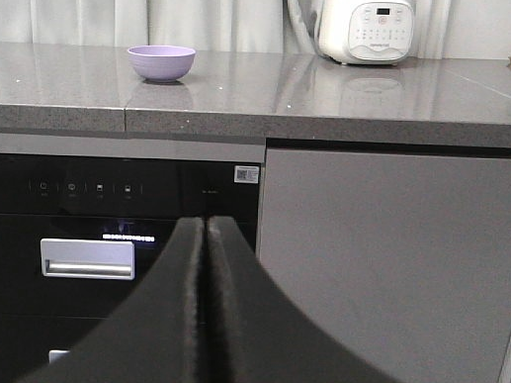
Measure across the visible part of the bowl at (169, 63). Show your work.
Physical size ≈ 11.5 cm
Opposite edges: (131, 63), (192, 63)
Size in pixels = 192 − 131 = 61 px
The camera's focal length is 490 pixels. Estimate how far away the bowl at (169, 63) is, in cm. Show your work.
Depth = focal length × physical size / size in pixels = 490 × 11.5 / 61 = 92.4 cm
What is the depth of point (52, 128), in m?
0.78
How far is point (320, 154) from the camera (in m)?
0.79
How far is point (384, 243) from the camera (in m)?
0.84
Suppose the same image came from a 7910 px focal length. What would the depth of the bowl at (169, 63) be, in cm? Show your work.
Depth = focal length × physical size / size in pixels = 7910 × 11.5 / 61 = 1491.2 cm
